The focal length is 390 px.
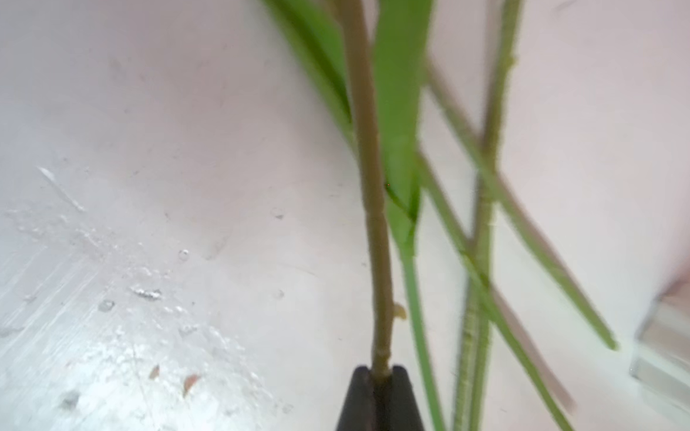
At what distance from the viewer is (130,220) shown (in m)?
0.13

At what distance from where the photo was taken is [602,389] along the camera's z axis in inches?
9.49

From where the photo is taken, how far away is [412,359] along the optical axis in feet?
0.60

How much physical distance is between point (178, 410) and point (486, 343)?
0.13 metres

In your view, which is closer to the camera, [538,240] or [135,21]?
[135,21]

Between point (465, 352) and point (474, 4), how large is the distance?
0.15m

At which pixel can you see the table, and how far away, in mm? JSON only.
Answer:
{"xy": [125, 309], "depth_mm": 137}

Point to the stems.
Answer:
(364,127)

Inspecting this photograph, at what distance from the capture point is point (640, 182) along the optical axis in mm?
213

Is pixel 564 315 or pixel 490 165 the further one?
pixel 564 315

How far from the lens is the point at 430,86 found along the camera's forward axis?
0.15m

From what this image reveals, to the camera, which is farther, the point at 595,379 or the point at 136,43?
the point at 595,379

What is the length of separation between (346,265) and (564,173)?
12.0 centimetres

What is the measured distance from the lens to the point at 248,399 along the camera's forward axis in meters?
0.16

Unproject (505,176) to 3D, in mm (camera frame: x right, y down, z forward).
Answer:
(76, -17, 178)

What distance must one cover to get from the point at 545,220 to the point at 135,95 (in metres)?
0.18

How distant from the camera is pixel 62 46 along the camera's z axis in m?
0.11

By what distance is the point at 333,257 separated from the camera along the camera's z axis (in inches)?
6.20

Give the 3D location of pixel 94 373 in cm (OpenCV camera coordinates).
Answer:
(-7.9, 4.6, 13.9)
